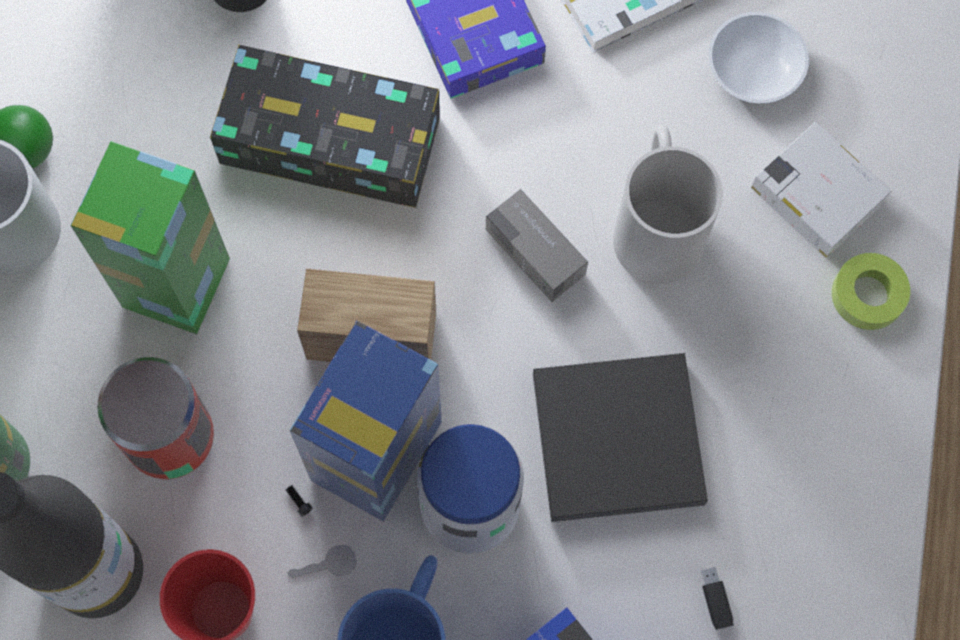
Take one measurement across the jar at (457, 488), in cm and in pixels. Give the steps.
Actual span ≈ 7.7 cm
Edge pixels: (418, 488), (522, 488)
Apparent span = 522 − 418 = 104 px
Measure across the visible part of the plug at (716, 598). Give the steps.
Actual span ≈ 4.8 cm
Edge pixels: (708, 569), (724, 627)
Apparent span = √((724 − 708)² + (627 − 569)²) = 60 px
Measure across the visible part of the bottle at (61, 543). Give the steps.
Actual span ≈ 7.4 cm
Edge pixels: (33, 590), (89, 498)
Apparent span = √((89 − 33)² + (590 − 498)²) = 108 px
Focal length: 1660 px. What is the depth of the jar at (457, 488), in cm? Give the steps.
Distance from the camera = focal length × actual span ÷ apparent span = 1660 × 7.7 ÷ 104 = 122.9 cm
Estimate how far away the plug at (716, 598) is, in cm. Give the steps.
Distance from the camera = focal length × actual span ÷ apparent span = 1660 × 4.8 ÷ 60 = 132.8 cm
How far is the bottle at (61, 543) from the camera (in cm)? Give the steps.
Distance from the camera = focal length × actual span ÷ apparent span = 1660 × 7.4 ÷ 108 = 113.7 cm
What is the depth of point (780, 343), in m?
1.393
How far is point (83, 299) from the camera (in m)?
1.400
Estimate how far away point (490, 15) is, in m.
1.445
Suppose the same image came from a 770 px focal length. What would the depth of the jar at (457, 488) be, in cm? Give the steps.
Distance from the camera = focal length × actual span ÷ apparent span = 770 × 7.7 ÷ 104 = 57.0 cm
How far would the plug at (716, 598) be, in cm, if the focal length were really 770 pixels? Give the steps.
Distance from the camera = focal length × actual span ÷ apparent span = 770 × 4.8 ÷ 60 = 61.6 cm
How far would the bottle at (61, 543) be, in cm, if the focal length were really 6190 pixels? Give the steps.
Distance from the camera = focal length × actual span ÷ apparent span = 6190 × 7.4 ÷ 108 = 424.1 cm
